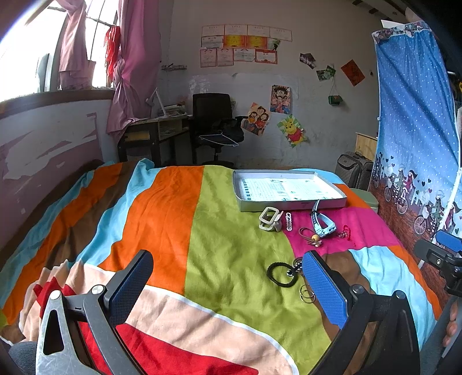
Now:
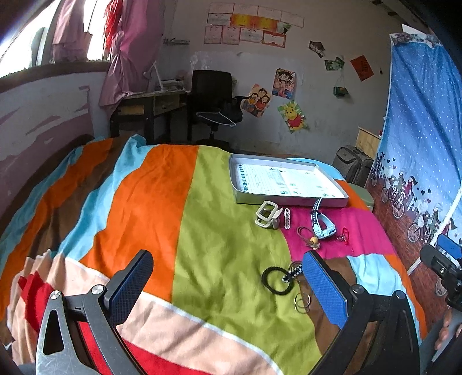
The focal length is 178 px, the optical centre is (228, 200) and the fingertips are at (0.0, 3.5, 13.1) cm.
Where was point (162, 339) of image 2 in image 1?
[175, 329]
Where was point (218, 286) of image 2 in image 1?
[226, 281]
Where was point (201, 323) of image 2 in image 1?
[212, 314]
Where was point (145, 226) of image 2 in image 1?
[158, 234]
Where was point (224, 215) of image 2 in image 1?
[229, 222]
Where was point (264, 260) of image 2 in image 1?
[269, 258]
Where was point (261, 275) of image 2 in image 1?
[266, 270]
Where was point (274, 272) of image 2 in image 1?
[278, 267]
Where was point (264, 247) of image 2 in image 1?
[267, 247]
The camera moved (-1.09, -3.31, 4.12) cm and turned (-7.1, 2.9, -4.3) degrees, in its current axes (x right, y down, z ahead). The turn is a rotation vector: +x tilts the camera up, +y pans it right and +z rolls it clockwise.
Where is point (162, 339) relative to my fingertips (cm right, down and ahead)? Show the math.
Same point in image 1: (175, 329)
Lens distortion: too large to triangulate
Depth ≈ 17.0 cm
Right of the camera ≈ -8.6 cm
Down from the camera ≈ 18.3 cm
Offset = (right, down, depth) - fingertips = (-8.6, 18.3, 17.0) - (0.0, 3.5, 13.1) = (-8.6, 14.8, 3.9) cm
Between the fingers? no
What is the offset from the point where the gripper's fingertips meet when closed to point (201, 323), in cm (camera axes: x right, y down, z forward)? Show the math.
Same point in image 1: (212, 314)
Lens distortion: too large to triangulate
Depth ≈ 20.2 cm
Right of the camera ≈ -3.7 cm
Down from the camera ≈ 17.0 cm
Offset = (right, down, depth) - fingertips = (-3.7, 17.0, 20.2) - (0.0, 3.5, 13.1) = (-3.7, 13.5, 7.1) cm
Between the fingers? no
